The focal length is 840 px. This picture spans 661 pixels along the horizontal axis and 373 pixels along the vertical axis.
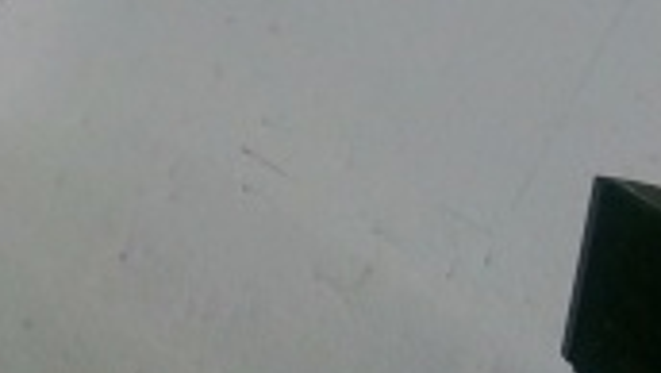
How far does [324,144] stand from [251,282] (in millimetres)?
45

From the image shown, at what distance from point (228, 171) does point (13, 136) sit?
2.25 inches

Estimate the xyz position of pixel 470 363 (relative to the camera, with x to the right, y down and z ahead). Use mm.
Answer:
(31, 40, 194)

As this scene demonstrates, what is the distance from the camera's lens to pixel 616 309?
0.350 ft

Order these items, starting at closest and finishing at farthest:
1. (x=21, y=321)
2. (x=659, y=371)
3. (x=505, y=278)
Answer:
(x=659, y=371)
(x=21, y=321)
(x=505, y=278)

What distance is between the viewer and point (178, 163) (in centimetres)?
21.2

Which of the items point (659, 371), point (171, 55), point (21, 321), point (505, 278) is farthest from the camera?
point (171, 55)

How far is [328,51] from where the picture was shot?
0.239 m

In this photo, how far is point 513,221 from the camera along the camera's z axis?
0.216m

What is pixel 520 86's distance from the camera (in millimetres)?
240

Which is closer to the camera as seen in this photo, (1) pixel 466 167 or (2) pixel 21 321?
(2) pixel 21 321

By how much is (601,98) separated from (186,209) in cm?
11.6

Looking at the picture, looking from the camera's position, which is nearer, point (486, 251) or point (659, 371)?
point (659, 371)

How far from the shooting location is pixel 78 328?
184 millimetres

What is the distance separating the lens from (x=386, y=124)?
228 millimetres

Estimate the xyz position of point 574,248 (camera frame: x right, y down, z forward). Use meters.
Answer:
(0.058, 0.016, 0.215)

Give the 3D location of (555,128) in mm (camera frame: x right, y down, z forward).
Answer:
(57, -14, 234)

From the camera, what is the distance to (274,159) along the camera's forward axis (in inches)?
8.55

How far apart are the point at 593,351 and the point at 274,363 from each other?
0.089m

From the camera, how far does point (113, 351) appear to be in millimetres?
182

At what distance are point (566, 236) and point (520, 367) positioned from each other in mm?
38

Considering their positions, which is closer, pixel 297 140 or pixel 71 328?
pixel 71 328

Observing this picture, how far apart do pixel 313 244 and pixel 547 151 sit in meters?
0.068
